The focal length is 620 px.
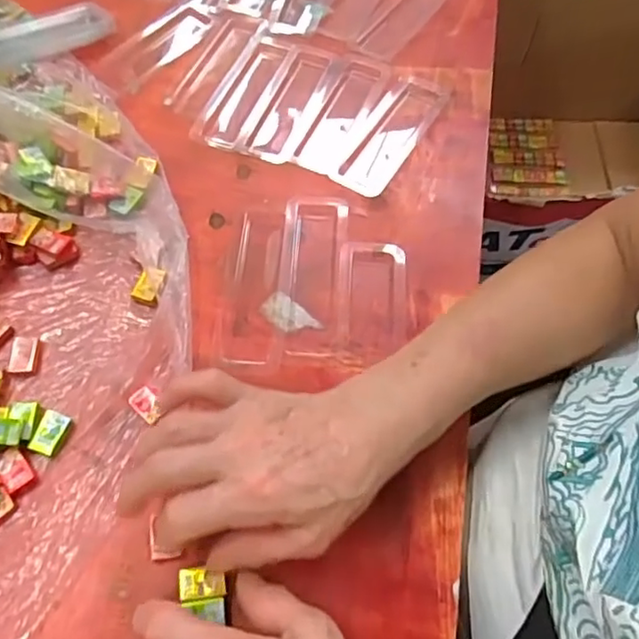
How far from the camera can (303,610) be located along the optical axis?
30.9 cm

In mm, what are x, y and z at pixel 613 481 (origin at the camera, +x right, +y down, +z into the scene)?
(142, 78, 306)

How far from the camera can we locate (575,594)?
316mm

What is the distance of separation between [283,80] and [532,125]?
0.683 metres

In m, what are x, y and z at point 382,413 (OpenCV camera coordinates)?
(0.034, 0.050, 0.336)

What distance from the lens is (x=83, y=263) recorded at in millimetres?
449

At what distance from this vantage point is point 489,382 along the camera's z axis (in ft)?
1.152

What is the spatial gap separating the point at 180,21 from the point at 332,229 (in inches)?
10.76

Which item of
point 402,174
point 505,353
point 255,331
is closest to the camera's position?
point 505,353

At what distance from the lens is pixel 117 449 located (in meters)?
0.386

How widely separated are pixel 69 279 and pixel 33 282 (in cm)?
2.6

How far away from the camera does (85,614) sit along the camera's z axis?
34.3 centimetres

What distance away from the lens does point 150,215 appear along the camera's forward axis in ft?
1.503

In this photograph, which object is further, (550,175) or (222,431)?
(550,175)

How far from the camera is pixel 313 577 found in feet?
1.154

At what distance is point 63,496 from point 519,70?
921 mm

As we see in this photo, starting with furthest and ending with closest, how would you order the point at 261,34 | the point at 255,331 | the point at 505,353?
the point at 261,34 → the point at 255,331 → the point at 505,353

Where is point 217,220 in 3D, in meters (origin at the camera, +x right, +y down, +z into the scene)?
(-0.078, -0.077, 0.466)

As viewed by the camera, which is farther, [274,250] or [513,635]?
[274,250]

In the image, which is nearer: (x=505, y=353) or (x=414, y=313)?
(x=505, y=353)

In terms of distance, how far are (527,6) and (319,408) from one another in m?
0.818

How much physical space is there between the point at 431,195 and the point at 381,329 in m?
0.130

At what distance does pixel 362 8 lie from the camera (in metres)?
0.574
